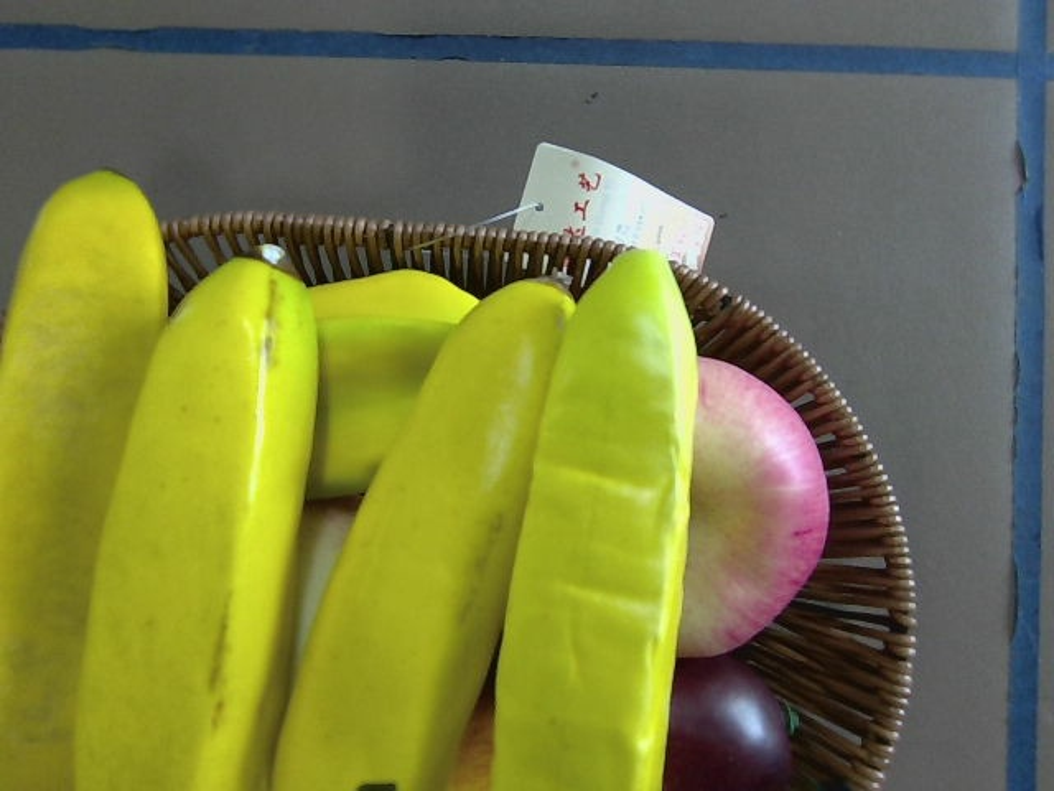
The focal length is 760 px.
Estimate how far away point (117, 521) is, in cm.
16.5
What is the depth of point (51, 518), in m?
0.17
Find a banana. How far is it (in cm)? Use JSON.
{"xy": [188, 650], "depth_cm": 15.8}
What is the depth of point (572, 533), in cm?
15.6
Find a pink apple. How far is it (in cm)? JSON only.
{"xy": [760, 482], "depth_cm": 18.7}
